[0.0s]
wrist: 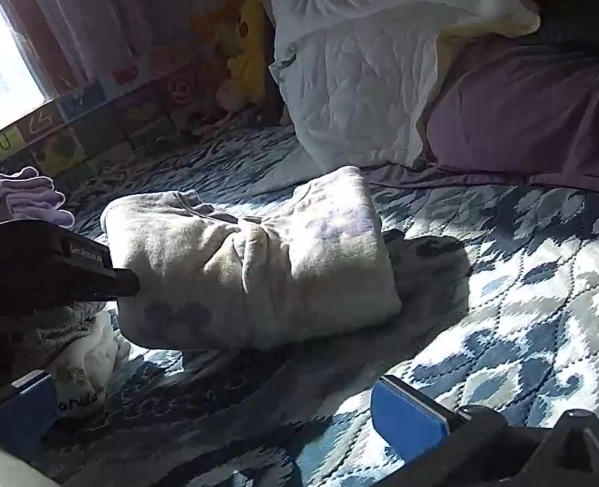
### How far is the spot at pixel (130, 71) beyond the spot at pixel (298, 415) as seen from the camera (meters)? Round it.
Around 1.31 m deeper.

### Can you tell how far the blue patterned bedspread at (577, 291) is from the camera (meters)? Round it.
About 0.26 m.

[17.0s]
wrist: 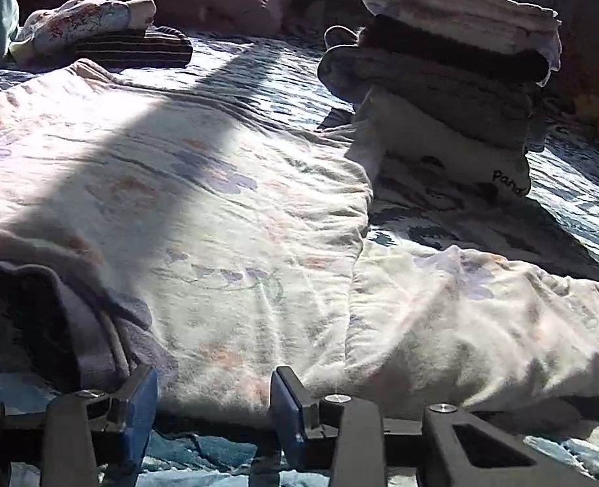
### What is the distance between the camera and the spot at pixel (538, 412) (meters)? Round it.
The depth is 0.20 m.

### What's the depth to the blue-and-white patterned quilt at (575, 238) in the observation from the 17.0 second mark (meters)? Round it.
0.46 m.

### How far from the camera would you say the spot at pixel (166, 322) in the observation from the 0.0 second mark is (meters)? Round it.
The spot at pixel (166, 322) in the observation from the 0.0 second mark sits about 0.31 m away.

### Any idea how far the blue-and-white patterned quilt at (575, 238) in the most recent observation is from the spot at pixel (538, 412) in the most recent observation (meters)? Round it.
Looks like 0.33 m.

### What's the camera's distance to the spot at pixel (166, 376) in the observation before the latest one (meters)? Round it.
Roughly 0.37 m.

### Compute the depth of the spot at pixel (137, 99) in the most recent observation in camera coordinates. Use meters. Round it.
Looks like 0.41 m.

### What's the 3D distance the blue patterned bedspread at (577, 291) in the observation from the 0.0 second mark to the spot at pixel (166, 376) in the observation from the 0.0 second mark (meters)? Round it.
Just about 0.31 m.

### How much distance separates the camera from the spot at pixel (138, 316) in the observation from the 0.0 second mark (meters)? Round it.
Approximately 0.31 m.

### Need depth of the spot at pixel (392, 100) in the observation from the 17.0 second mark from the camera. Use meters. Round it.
Depth: 0.48 m.

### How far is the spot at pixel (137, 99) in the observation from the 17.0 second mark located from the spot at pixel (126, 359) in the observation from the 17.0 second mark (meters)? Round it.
Close to 0.32 m.

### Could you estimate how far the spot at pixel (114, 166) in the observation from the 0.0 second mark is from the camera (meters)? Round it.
About 1.68 m from the camera.

